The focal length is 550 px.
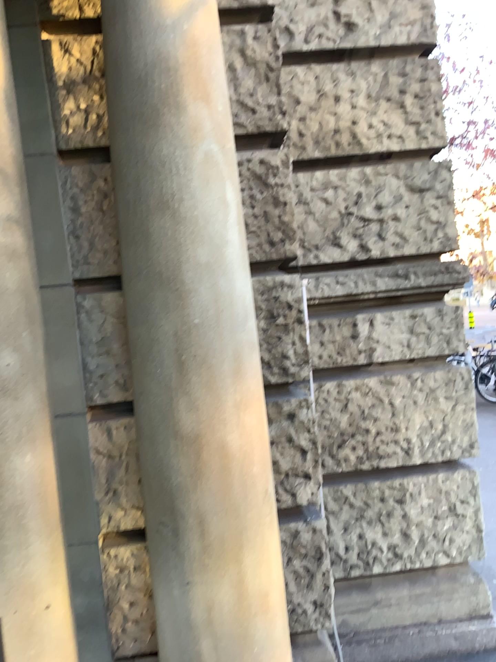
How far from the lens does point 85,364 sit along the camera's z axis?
2.22 metres

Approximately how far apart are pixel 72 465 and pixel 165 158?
1.27 meters

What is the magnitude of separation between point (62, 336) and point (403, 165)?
178 cm

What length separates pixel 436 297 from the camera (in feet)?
8.96

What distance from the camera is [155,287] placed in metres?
1.59

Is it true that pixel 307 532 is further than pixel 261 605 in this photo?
Yes

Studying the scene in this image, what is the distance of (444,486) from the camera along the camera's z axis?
270 cm

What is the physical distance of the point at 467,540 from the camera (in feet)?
8.96

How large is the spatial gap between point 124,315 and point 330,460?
1.46m

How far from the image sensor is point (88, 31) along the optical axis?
2221mm

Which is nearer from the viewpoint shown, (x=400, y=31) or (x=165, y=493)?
(x=165, y=493)

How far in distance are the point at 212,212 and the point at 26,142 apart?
3.08ft

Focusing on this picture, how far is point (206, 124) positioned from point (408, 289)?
4.74ft

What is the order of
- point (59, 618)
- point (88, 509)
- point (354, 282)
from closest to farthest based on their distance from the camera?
point (59, 618), point (88, 509), point (354, 282)

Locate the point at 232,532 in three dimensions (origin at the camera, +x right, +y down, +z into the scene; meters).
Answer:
(-0.04, 0.60, 1.59)

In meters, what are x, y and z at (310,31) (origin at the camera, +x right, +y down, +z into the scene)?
(0.30, -1.41, 2.67)

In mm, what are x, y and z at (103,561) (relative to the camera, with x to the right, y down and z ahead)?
(-571, 943, 2197)

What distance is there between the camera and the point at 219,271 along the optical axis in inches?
63.3

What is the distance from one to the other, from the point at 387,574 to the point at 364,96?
92.0 inches

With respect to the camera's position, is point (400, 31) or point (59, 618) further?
point (400, 31)

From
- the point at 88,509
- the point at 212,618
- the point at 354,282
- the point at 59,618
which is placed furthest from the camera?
the point at 354,282

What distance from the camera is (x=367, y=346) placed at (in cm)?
269

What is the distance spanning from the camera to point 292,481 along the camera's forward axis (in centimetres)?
227
